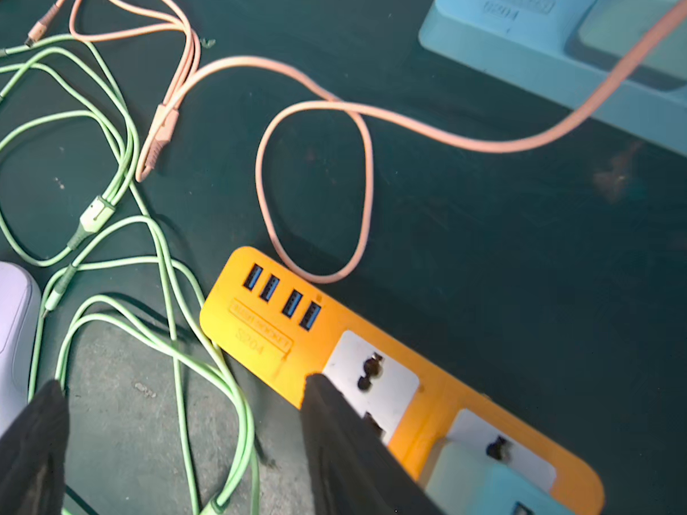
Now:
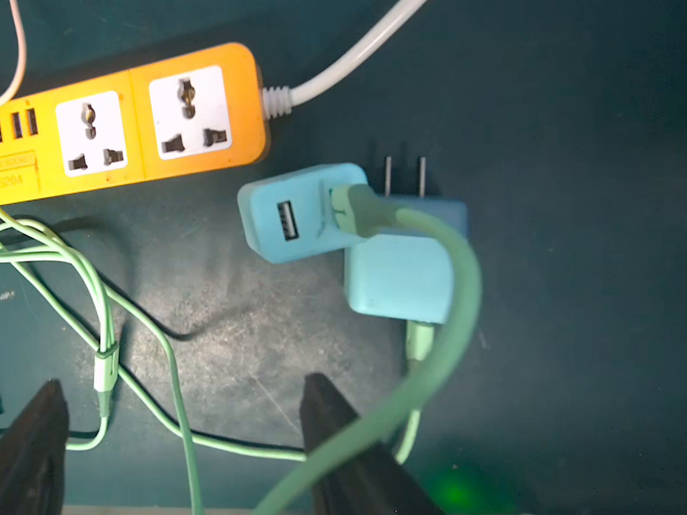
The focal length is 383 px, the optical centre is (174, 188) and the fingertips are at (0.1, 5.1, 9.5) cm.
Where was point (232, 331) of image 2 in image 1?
out of view
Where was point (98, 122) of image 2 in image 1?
[377, 382]
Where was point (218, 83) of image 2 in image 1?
[546, 479]
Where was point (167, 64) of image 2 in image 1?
[492, 408]
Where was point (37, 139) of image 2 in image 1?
[303, 335]
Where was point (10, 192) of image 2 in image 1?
[241, 350]
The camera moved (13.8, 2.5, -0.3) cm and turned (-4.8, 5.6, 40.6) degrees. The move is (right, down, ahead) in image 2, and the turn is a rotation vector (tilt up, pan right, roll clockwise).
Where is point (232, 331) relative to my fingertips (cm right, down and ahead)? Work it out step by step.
In image 1: out of view, so can't triangulate
Estimated depth ≈ 20.4 cm
Right of the camera ≈ 3.1 cm
Down from the camera ≈ 7.1 cm
Offset = (right, down, depth) - fingertips = (3.1, 7.1, 20.4) - (0.1, 5.1, 9.5) = (3.0, 2.0, 10.9) cm
Between the fingers? no
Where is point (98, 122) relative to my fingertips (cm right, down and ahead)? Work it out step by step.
In image 1: (377, 382)
Lens distortion: small
With the camera's turn undone = (377, 382) rotated by (4.8, -5.6, -40.6) degrees = (390, 186)
Shift in x = 390 - 98 = 292 px
Pixels from centre = 390 - 174 = 216 px
Depth = (focal length · move right - pixels from centre · move ahead) / shift = (383 · 13.8 - 216 · (-0.3)) / 292 = (5285.4 - (-64.8)) / 292 = 5350.2 / 292 = 18.3 cm
Right of the camera ≈ -3.7 cm
Down from the camera ≈ -2.9 cm
Offset = (right, down, depth) - fingertips = (-3.7, -2.9, 18.3) - (0.1, 5.1, 9.5) = (-3.8, -8.0, 8.8) cm
Between the fingers? no
